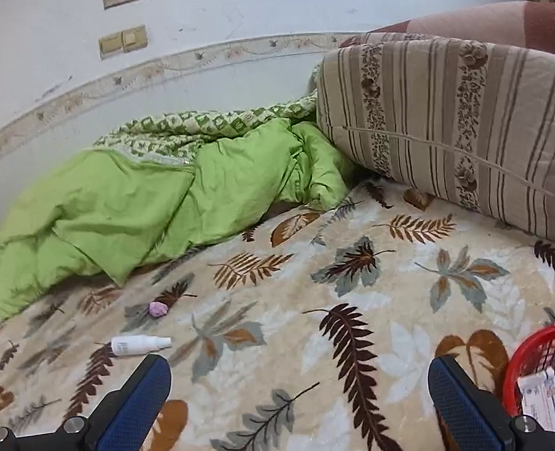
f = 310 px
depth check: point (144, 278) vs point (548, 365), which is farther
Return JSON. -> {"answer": "point (144, 278)"}
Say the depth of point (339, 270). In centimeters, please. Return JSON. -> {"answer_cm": 50.2}
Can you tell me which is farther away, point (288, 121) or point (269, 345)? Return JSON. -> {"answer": "point (288, 121)"}
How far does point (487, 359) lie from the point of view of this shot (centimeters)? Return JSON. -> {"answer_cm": 26.1}
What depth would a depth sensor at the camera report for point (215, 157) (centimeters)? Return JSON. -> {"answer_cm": 84.6}
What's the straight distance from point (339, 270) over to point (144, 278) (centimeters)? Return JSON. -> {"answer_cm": 43.4}
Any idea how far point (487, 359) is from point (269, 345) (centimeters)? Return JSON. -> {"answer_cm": 26.7}
